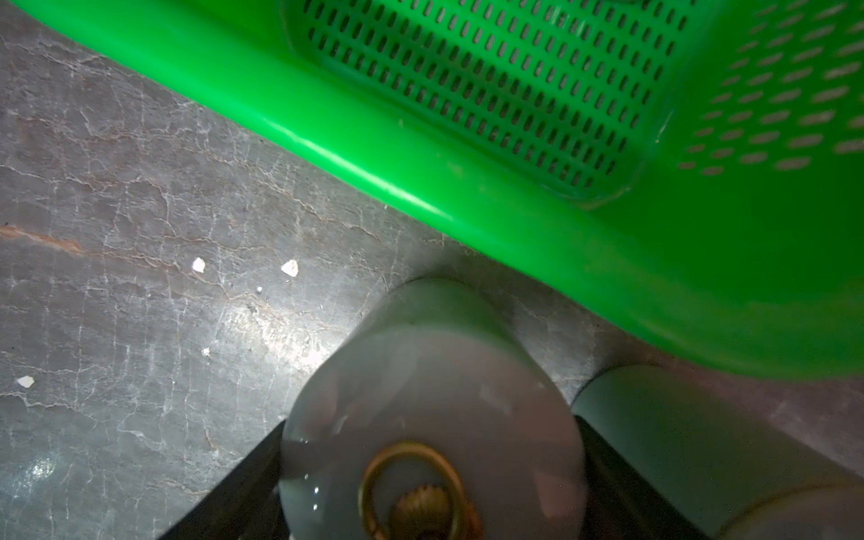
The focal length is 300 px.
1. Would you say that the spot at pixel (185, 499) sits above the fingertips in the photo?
no
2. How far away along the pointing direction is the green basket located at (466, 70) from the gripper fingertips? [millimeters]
roughly 113mm
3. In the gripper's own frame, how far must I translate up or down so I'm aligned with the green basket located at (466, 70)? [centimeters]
up: 10.1cm
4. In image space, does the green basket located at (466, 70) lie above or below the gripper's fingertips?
above
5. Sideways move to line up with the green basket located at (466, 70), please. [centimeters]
right: 1.9cm
